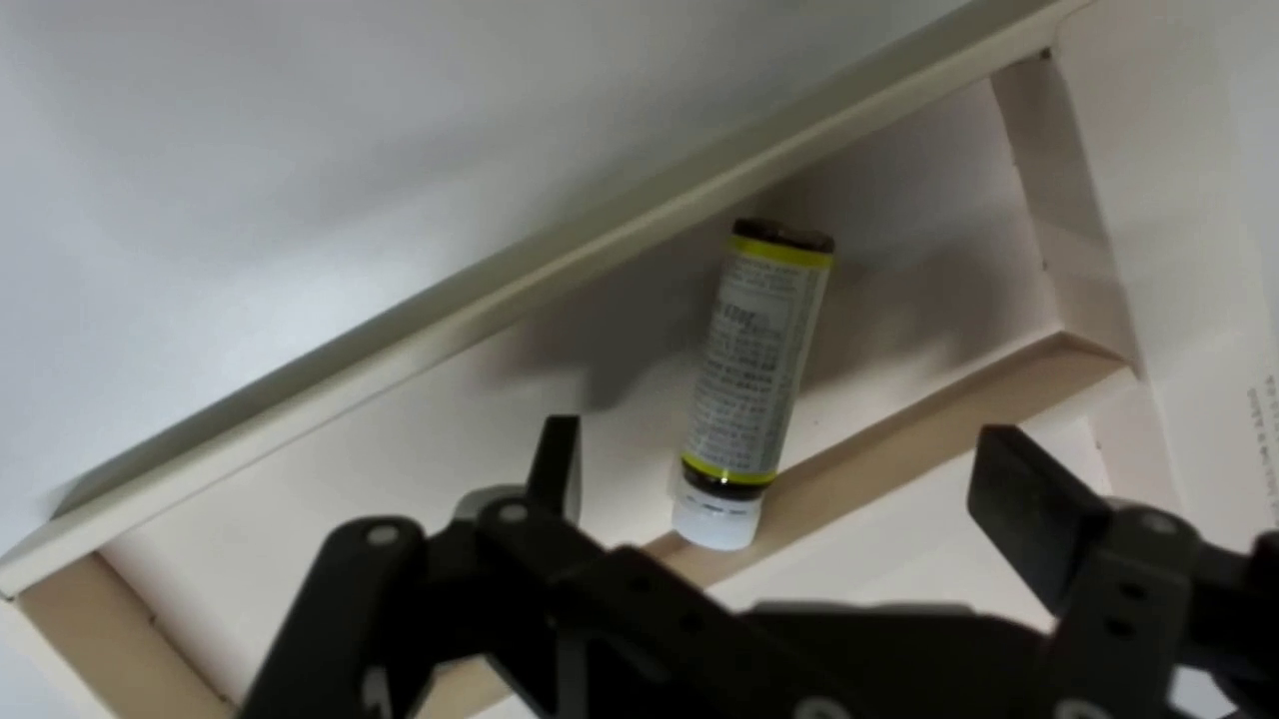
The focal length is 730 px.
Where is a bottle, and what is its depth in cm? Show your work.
Position in the image: (779, 256)
Endpoints: (709, 548), (787, 226)
Span in pixels = √((787 − 709)² + (548 − 226)²) = 331 px
Real span ≈ 8.1 cm
Distance from the camera = focal length × real span / span in pixels = 730 × 8.1 / 331 = 17.9 cm
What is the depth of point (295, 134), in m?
0.16
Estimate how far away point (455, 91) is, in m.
0.17
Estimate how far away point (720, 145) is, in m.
0.18
